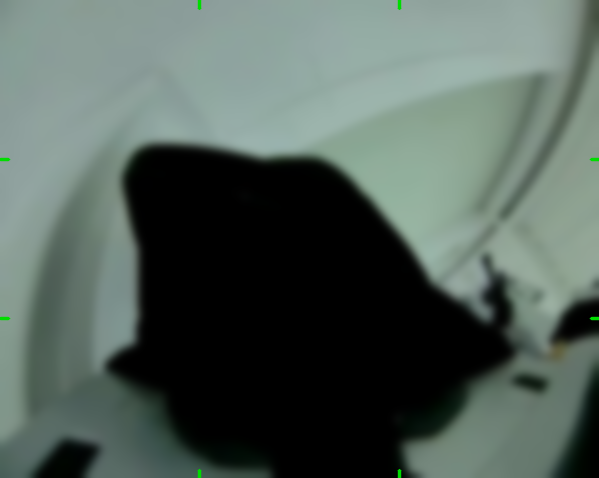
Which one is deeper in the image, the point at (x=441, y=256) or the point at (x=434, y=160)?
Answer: The point at (x=441, y=256), it's more distant.
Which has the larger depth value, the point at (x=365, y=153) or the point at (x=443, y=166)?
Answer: The point at (x=443, y=166) is farther.
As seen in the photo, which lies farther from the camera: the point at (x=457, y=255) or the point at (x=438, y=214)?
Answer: I think the point at (x=457, y=255).
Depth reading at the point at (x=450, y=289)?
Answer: The point at (x=450, y=289) sits about 2.61 metres away.
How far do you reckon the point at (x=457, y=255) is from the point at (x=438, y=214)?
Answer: Somewhere around 1.80 metres.
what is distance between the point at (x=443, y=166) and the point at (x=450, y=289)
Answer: I'd say 2.93 metres.
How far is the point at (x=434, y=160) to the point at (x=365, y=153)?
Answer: Close to 0.45 metres.
